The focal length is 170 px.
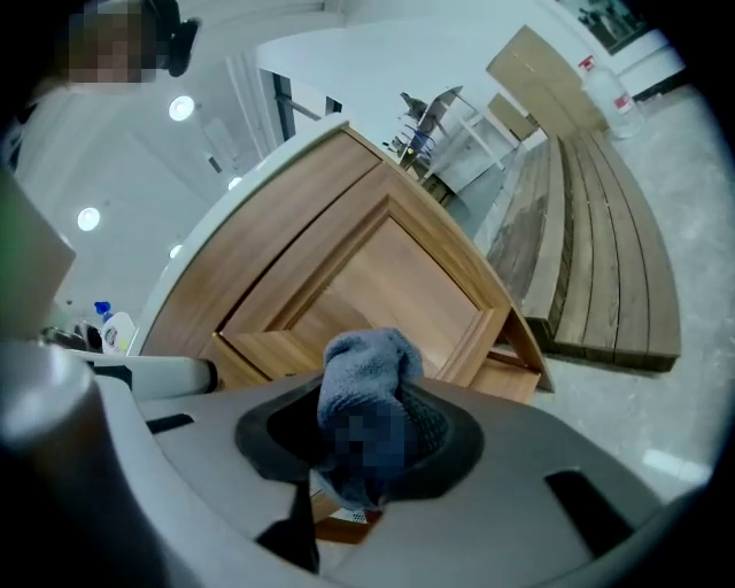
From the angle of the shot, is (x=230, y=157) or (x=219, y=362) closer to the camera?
(x=219, y=362)

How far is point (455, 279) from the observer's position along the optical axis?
0.209 meters

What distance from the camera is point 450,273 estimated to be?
0.682ft

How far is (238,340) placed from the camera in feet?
0.489

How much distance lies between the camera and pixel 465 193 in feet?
4.930

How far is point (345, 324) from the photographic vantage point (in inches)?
7.08

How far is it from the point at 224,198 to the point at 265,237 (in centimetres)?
7.2

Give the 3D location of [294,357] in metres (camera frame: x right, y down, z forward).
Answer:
(-0.069, 0.070, 0.160)

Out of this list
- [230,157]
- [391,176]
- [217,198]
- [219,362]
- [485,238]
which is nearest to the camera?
[219,362]

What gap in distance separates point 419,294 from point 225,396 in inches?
7.68

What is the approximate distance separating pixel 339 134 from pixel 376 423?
0.947ft

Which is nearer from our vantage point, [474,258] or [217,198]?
[474,258]

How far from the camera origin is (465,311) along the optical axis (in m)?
0.214

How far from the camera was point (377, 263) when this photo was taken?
0.626 ft

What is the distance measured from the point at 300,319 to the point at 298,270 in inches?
1.98

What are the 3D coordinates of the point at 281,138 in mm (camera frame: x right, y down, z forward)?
(-2451, -4485, 3941)

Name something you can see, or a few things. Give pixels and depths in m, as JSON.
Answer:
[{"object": "cloth", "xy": [368, 378], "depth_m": 0.066}, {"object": "panelled door", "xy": [379, 270], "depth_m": 0.191}]

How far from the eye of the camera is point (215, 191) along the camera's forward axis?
12.690ft
